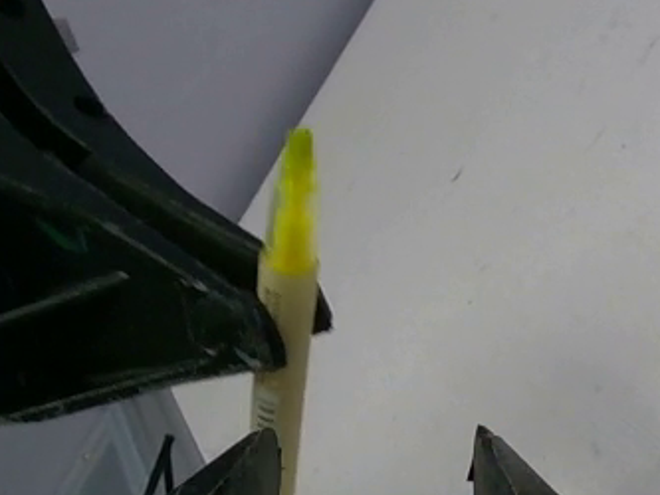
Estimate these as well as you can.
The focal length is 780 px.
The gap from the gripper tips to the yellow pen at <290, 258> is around 40 millimetres.
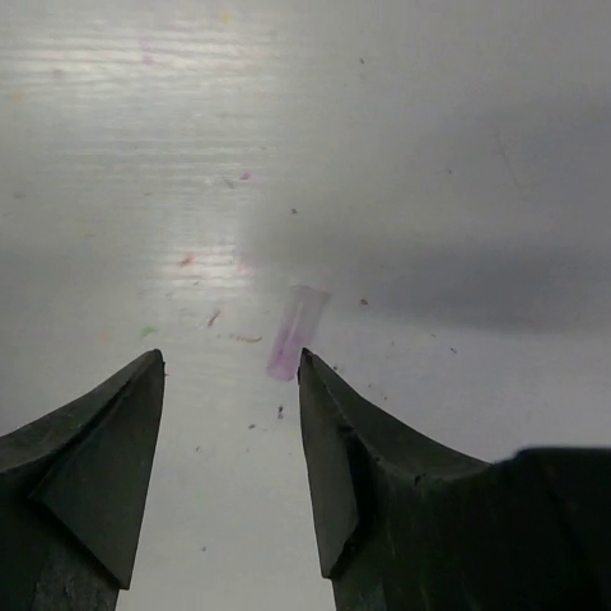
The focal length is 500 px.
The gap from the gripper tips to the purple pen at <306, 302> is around 62 millimetres.
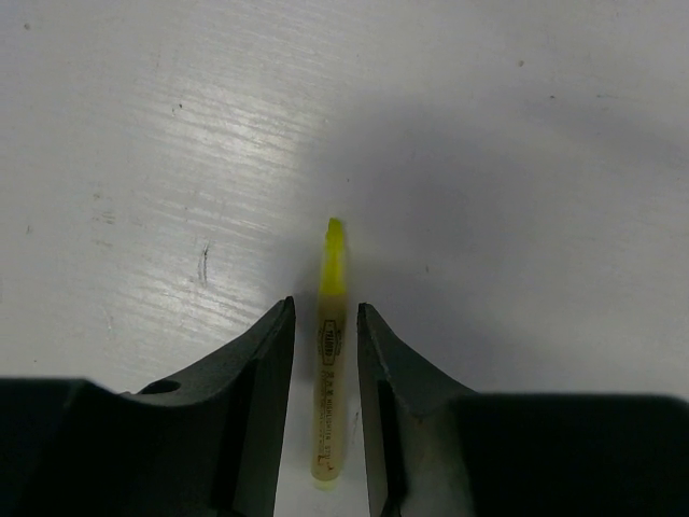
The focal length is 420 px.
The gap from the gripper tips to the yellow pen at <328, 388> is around 30 millimetres.
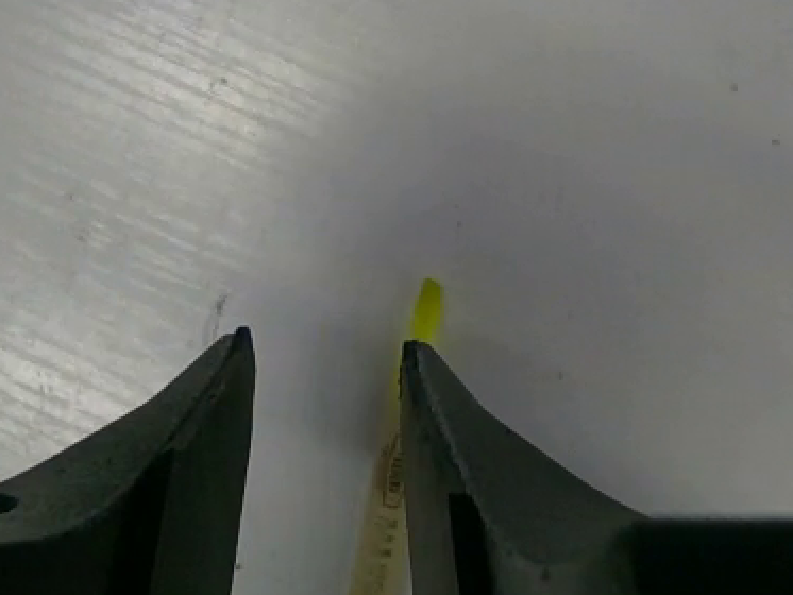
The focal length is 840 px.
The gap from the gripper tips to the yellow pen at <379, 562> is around 72 millimetres.
